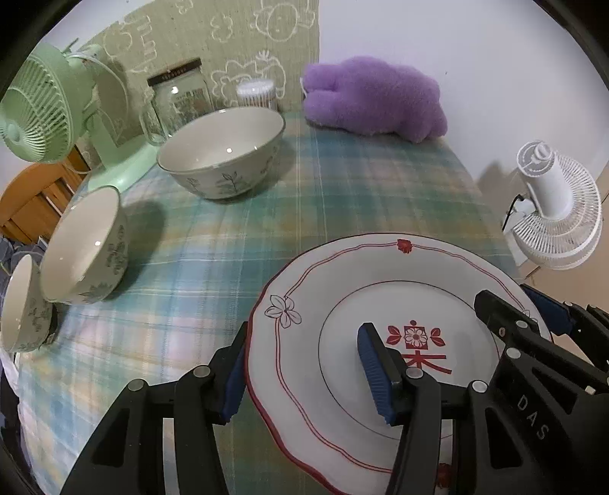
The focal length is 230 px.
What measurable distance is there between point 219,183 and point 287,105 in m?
0.262

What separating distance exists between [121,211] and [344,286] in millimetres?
191

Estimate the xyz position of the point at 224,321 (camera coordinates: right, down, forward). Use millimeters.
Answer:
(-64, 43, 169)

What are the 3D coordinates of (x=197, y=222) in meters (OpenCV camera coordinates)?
(-0.112, -0.044, 0.218)

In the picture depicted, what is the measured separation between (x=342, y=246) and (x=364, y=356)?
6.8 centimetres

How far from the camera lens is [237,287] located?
183mm

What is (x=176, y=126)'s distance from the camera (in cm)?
22.3

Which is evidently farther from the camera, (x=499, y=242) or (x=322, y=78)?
(x=322, y=78)

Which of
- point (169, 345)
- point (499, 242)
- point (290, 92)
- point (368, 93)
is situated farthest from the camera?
point (290, 92)

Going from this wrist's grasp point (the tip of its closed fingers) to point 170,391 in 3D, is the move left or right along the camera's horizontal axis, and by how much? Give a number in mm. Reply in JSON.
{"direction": "left", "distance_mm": 50}

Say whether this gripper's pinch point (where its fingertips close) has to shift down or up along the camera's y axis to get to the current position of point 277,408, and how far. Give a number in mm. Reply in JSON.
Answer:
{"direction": "down", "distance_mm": 23}

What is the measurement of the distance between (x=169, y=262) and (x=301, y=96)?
33.0 centimetres

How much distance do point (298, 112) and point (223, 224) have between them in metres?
0.256

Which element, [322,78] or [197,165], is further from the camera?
[322,78]

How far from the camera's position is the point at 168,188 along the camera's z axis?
0.820 feet

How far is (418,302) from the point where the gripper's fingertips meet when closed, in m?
0.075

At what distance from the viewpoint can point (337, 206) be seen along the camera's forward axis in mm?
224

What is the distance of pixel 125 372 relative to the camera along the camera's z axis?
142 mm

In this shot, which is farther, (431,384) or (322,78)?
(322,78)

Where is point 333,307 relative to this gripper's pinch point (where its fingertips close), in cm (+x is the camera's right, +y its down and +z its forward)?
(1.6, -1.0, 0.5)

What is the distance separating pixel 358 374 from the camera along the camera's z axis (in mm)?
114

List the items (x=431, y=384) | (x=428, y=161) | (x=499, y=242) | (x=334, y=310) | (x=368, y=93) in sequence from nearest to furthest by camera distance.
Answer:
(x=431, y=384), (x=334, y=310), (x=499, y=242), (x=368, y=93), (x=428, y=161)

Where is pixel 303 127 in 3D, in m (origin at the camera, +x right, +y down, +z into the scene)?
(-0.005, -0.207, 0.307)

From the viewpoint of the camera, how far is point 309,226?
212 millimetres

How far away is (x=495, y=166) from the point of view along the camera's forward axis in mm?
418

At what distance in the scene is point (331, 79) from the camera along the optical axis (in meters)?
0.256

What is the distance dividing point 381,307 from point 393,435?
78 millimetres
